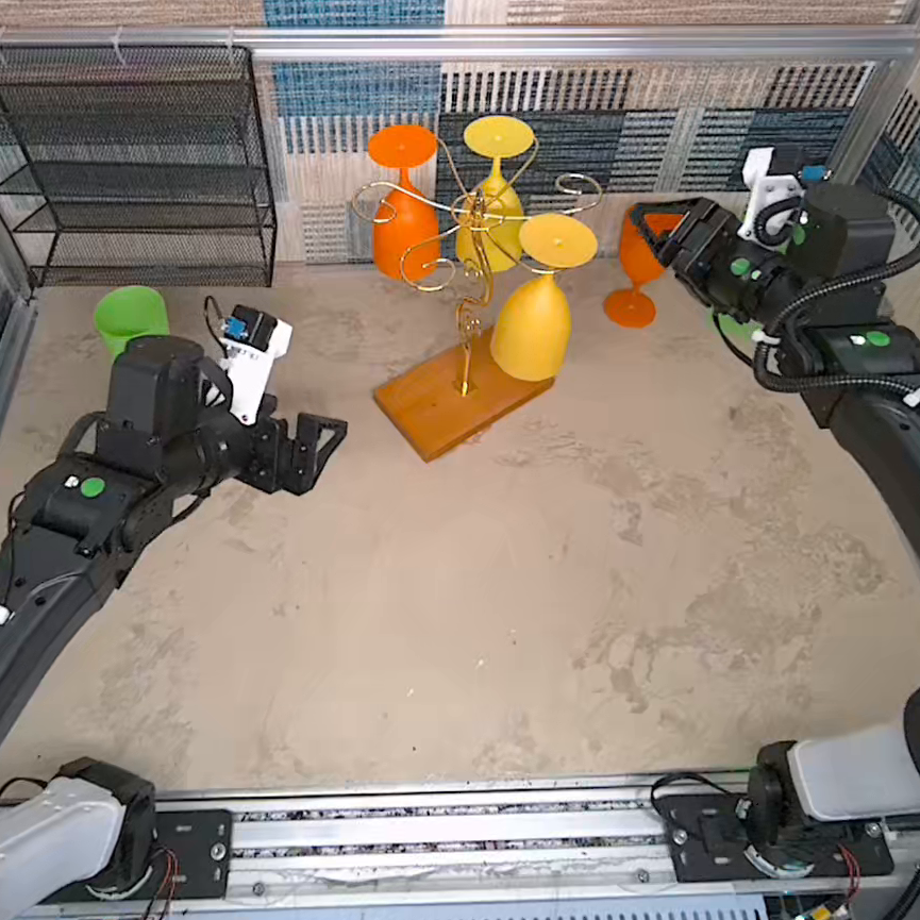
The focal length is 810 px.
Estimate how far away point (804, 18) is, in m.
0.99
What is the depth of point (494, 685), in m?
0.84
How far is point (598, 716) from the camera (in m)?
0.83
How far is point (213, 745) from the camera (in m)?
0.81
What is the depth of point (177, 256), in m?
1.25
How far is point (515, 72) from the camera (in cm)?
104.1
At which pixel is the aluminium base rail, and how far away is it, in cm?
(550, 876), 73.9 cm
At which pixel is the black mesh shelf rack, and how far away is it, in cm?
(112, 166), 113.0 cm
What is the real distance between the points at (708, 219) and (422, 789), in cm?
61.4
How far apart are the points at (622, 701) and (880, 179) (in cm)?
77.1
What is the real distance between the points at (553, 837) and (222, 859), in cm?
31.1
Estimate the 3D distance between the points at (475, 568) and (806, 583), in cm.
37.9
